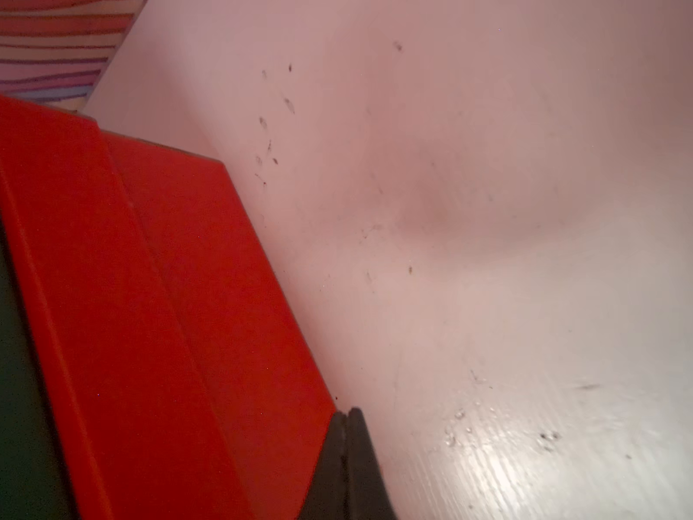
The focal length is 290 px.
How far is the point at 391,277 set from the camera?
166mm

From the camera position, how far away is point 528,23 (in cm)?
12.9

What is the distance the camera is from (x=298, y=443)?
0.507 ft

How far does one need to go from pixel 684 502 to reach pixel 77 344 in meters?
0.24

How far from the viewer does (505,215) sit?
13.7 cm

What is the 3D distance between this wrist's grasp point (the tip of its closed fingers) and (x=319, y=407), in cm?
9.0

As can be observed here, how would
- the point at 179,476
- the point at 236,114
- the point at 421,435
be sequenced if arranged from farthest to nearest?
the point at 236,114 → the point at 421,435 → the point at 179,476

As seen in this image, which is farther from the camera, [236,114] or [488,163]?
[236,114]

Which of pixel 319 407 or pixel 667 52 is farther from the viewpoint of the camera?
pixel 319 407

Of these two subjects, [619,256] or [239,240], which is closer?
[619,256]

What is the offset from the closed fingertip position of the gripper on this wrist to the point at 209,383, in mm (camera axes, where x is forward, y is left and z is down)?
(41, 65, 3)

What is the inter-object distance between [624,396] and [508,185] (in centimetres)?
9.7

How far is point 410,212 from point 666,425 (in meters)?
0.14

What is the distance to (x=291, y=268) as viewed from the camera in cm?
19.9

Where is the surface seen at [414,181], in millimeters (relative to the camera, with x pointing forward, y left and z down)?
(157, -37, -40)

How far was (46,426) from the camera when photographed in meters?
0.10

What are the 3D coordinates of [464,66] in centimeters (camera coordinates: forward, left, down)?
(14.2, -5.8, -8.9)

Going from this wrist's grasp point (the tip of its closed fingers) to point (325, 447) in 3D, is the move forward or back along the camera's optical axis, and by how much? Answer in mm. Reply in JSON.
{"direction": "back", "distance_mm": 19}

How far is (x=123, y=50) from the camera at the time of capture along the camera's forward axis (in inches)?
10.93

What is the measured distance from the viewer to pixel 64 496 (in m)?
0.10

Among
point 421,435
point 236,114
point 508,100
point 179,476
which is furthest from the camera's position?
point 236,114

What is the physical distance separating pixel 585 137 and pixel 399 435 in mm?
167

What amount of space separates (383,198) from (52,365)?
154 mm

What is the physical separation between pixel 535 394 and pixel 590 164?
99 mm

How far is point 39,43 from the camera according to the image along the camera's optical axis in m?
0.28

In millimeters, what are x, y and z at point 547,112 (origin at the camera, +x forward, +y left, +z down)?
(128, -90, -61)

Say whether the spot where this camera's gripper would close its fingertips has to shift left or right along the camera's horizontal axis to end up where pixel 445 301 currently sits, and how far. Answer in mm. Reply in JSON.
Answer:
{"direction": "right", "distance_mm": 50}
